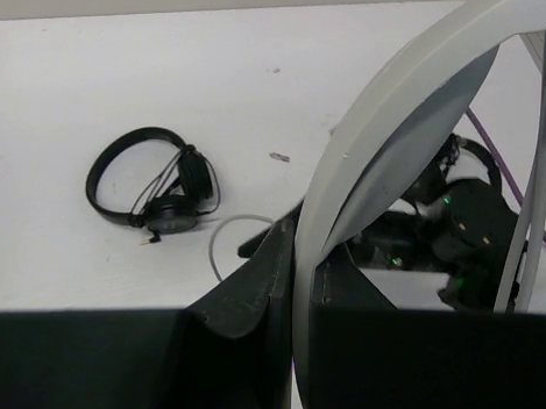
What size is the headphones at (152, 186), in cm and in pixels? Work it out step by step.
Real size ≈ 13.7 cm
Opposite edges: (117, 222), (193, 147)
Size in the image = √((193 − 117)² + (222 − 147)²) = 107 px
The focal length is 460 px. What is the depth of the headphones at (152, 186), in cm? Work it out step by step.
Depth = focal length × real size ÷ size in the image = 460 × 13.7 ÷ 107 = 58.9 cm
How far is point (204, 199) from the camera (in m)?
0.615
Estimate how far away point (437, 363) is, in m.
0.032
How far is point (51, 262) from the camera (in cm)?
57.4
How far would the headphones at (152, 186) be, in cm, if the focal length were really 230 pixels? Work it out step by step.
Depth = focal length × real size ÷ size in the image = 230 × 13.7 ÷ 107 = 29.4 cm
